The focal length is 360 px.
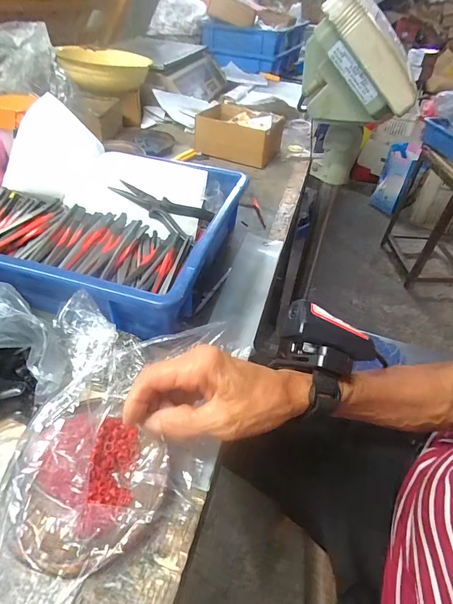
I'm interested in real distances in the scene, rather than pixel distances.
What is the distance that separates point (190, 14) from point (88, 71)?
2.072ft

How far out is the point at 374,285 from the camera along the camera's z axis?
142.7 centimetres

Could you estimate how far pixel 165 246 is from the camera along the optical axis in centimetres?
39.2

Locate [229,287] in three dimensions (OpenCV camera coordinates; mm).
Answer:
(3, -18, 431)

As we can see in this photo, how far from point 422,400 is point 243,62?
1.269 meters

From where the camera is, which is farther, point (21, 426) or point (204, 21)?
point (204, 21)

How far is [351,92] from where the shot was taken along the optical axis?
0.440 meters

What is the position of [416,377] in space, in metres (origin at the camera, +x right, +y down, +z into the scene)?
(0.161, 0.064, 0.308)

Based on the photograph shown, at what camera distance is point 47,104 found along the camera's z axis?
44.0cm

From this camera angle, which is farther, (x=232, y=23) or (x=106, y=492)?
(x=232, y=23)

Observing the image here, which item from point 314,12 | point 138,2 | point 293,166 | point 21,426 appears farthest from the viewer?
point 314,12

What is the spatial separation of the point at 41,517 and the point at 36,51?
2.236 feet

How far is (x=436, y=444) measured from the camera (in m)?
0.369

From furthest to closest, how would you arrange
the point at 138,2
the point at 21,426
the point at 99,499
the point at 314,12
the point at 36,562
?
the point at 314,12
the point at 138,2
the point at 21,426
the point at 99,499
the point at 36,562

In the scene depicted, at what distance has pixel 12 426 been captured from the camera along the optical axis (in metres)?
0.302

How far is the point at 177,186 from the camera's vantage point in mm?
512

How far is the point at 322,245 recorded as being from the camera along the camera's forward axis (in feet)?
5.140

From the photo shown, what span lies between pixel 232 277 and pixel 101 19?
2.915ft

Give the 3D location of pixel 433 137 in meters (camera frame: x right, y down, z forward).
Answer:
(0.723, -0.577, 1.236)

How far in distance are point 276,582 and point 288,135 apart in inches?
37.01

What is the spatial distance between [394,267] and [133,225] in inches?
52.31

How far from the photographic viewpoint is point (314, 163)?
62.2 cm

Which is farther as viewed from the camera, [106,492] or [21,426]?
[21,426]
